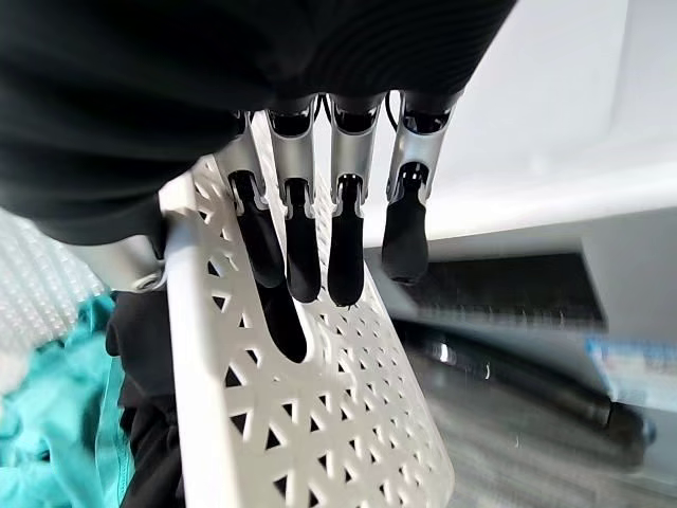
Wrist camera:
Camera-to-spot at column 197, row 332 range? Roughly is fine. Tell me briefly. Somewhere near 6 centimeters.
Let me know whether the spot at column 193, row 251 is farther from the camera than 6 centimeters. Return a boolean. True
Could you estimate how far the spot at column 271, row 260 is from the camera? Roughly is fine. Tell me briefly. I'd say 11 centimeters.
Would you say the spot at column 260, row 477 lies more than 2.6 centimeters from where the camera is? Return a boolean. True
hey which is further back, the spot at column 371, row 416 or the spot at column 354, row 179
Tell me briefly. I'd go with the spot at column 371, row 416.
What is the distance between the camera and the spot at column 276, row 149? Roughly is fine. Tell me briefly. Estimated at 11 centimeters.
